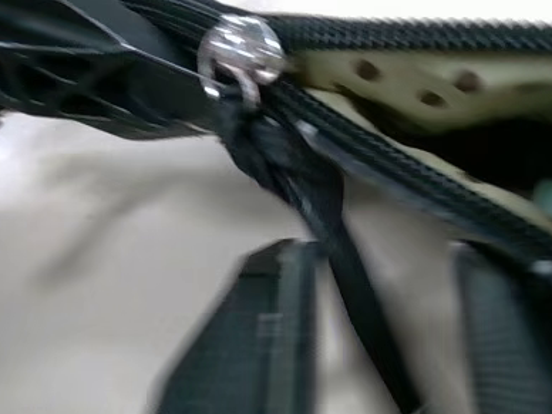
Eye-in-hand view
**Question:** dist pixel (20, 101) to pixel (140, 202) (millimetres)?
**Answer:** 64 mm

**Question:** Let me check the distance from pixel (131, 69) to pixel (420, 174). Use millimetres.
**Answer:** 58 mm

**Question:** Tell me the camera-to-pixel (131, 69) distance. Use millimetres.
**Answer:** 106 mm

